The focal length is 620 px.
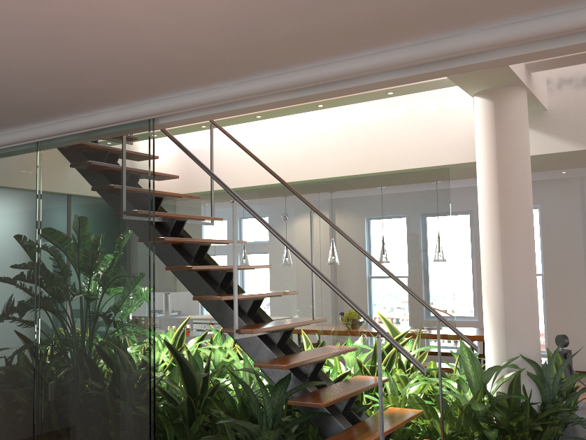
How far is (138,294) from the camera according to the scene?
323cm

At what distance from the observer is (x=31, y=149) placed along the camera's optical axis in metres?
3.78

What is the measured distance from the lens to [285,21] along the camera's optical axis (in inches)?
85.3

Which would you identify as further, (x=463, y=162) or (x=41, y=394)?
(x=463, y=162)

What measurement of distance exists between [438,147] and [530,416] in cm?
216

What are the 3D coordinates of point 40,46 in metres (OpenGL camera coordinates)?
(-0.96, 0.66, -2.37)

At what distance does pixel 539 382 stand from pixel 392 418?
98cm

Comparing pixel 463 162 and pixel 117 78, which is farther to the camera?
pixel 463 162

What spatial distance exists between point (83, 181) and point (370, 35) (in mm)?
1954

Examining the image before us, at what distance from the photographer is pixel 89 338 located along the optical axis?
3.41 m

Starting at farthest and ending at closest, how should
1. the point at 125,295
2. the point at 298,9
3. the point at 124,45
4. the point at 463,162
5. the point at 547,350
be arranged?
the point at 463,162, the point at 547,350, the point at 125,295, the point at 124,45, the point at 298,9

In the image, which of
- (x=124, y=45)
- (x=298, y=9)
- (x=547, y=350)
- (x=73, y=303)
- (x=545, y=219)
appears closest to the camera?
(x=298, y=9)

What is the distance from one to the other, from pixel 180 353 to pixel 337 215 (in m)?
2.19

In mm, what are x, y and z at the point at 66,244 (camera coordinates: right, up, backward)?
(-1285, -139, -3555)

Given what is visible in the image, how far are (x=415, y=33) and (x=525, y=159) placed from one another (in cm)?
180

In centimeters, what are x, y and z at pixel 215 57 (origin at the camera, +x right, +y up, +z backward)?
(-32, 66, -253)

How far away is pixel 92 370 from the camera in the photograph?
11.1 ft

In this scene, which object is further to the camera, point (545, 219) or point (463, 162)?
point (545, 219)

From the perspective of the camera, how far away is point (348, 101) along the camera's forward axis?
4.54 meters

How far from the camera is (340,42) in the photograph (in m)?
2.37

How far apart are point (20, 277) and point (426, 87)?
9.46 feet

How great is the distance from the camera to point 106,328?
132 inches

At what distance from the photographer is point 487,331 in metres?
3.80
